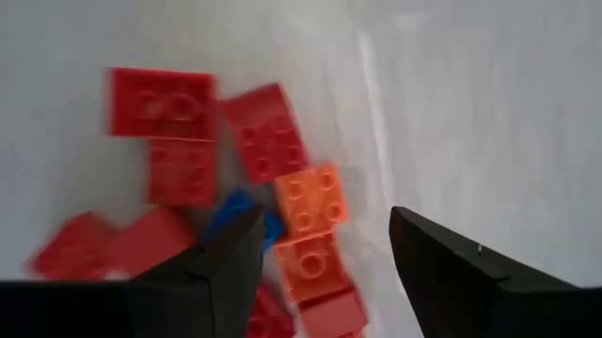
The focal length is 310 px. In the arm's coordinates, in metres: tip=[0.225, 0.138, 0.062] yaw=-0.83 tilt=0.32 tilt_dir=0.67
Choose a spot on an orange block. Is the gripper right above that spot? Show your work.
Orange block: pixel (308, 189)
Spot straight below the gripper: (318, 201)
Offset right in the picture ≈ -0.005 m
Offset up in the picture ≈ 0.007 m
Picture right, in the arm's axes = (cos(yaw), sin(yaw)) = (cos(-0.83), sin(-0.83)) = (0.675, -0.738)
Picture up, in the arm's axes = (-sin(yaw), cos(yaw)) = (0.738, 0.675)
Move = offset right × picture right + offset up × picture up = -0.005 × (0.675, -0.738) + 0.007 × (0.738, 0.675) = (0.002, 0.008) m
Goal = tip + move = (0.225, 0.138) + (0.002, 0.008) = (0.227, 0.146) m
Distance to move = √(0.002² + 0.008²) = 0.008 m
Lined up (within 0.02 m)? 0.008 < 0.02, so yes
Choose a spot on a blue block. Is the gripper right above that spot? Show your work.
Blue block: pixel (239, 203)
Spot straight below the gripper: (318, 201)
Offset right in the picture ≈ -0.039 m
Offset up in the picture ≈ -0.001 m
Picture right, in the arm's axes = (cos(yaw), sin(yaw)) = (cos(-0.83), sin(-0.83)) = (0.675, -0.738)
Picture up, in the arm's axes = (-sin(yaw), cos(yaw)) = (0.738, 0.675)
Move = offset right × picture right + offset up × picture up = -0.039 × (0.675, -0.738) + (-0.001) × (0.738, 0.675) = (-0.027, 0.028) m
Goal = tip + move = (0.225, 0.138) + (-0.027, 0.028) = (0.198, 0.166) m
Distance to move = √((-0.027)² + 0.028²) = 0.039 m
Lined up (within 0.02 m)? 0.039 ≥ 0.02, so no
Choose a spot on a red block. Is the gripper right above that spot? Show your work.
Red block: pixel (268, 142)
Spot straight below the gripper: (318, 201)
Offset right in the picture ≈ -0.025 m
Offset up in the picture ≈ 0.029 m
Picture right, in the arm's axes = (cos(yaw), sin(yaw)) = (cos(-0.83), sin(-0.83)) = (0.675, -0.738)
Picture up, in the arm's axes = (-sin(yaw), cos(yaw)) = (0.738, 0.675)
Move = offset right × picture right + offset up × picture up = -0.025 × (0.675, -0.738) + 0.029 × (0.738, 0.675) = (0.005, 0.038) m
Goal = tip + move = (0.225, 0.138) + (0.005, 0.038) = (0.230, 0.176) m
Distance to move = √(0.005² + 0.038²) = 0.038 m
Lined up (within 0.02 m)? 0.038 ≥ 0.02, so no
